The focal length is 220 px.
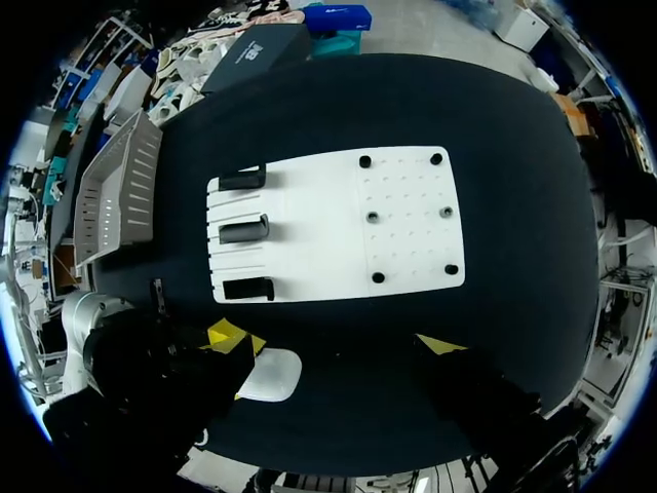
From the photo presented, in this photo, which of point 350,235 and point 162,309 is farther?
point 350,235

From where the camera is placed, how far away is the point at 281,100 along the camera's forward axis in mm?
233

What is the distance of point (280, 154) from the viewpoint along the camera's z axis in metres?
0.23

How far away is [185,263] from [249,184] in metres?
0.15

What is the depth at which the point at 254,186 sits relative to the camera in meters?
0.22

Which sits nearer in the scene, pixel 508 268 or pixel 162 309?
pixel 162 309

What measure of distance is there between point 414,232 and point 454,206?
0.186ft

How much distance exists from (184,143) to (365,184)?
30.2 centimetres

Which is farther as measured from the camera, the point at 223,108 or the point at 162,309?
the point at 223,108

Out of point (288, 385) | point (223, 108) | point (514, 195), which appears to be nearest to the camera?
point (288, 385)

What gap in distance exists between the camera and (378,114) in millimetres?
219

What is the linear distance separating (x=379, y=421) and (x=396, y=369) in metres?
0.09

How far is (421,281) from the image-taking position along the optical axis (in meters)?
0.21

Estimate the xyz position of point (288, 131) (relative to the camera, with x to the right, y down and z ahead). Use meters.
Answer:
(-0.055, -0.157, 0.233)

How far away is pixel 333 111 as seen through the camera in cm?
22.5

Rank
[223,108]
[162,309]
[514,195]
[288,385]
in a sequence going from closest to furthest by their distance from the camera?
1. [288,385]
2. [162,309]
3. [514,195]
4. [223,108]

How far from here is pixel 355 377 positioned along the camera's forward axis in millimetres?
234

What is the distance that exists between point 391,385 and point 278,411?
165mm

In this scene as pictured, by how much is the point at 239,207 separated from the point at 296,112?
14.3 centimetres

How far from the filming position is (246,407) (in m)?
0.26

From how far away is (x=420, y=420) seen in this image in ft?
0.74

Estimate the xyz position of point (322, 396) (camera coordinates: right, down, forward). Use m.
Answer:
(-0.013, 0.181, 0.240)

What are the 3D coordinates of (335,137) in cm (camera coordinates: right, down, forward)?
(0.3, -14.2, 22.6)
